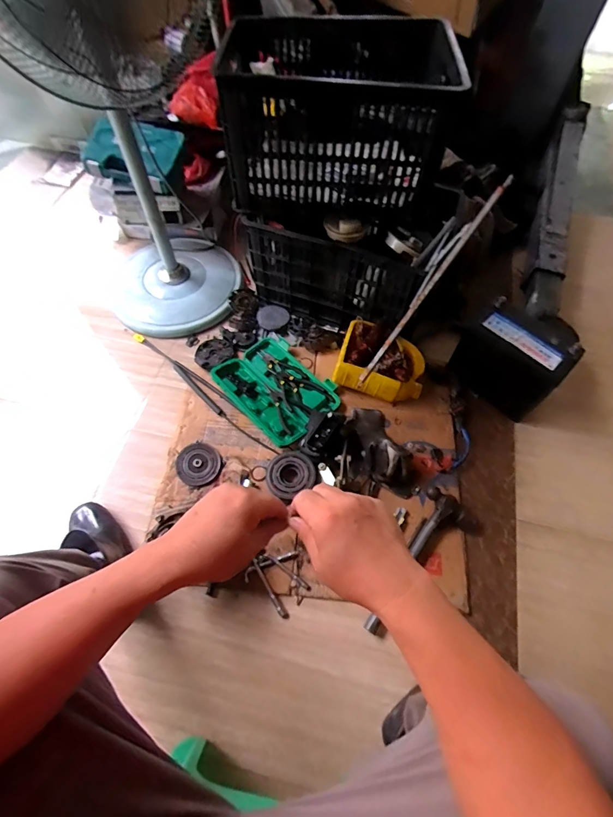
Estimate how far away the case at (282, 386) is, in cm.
102.1
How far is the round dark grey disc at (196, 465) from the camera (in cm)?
93.2
